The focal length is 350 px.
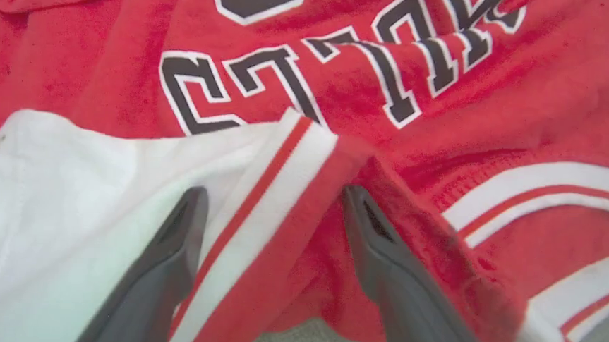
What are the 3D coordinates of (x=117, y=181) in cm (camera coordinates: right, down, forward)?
(-6.6, 0.4, 11.5)

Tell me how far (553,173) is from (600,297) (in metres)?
0.052

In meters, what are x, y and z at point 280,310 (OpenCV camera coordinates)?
(-0.008, 0.048, 0.119)

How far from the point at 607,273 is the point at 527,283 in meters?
0.037

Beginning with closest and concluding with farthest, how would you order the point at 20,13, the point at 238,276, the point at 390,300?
the point at 390,300 → the point at 238,276 → the point at 20,13

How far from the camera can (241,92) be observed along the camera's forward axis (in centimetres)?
13.4

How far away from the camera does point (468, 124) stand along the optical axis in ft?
0.479

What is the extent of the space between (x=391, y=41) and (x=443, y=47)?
20 millimetres

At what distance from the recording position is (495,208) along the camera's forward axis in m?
0.141

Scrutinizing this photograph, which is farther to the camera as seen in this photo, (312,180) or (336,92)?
(336,92)

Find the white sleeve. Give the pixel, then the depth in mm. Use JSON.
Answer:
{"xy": [58, 213], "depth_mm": 111}

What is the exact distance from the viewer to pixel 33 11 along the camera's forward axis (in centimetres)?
13.3

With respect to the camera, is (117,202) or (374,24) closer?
(117,202)

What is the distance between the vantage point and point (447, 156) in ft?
0.467

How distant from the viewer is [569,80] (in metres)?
0.153

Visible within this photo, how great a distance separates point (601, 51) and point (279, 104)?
144 mm

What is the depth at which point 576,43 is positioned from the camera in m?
0.160

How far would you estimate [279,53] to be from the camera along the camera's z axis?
140 mm
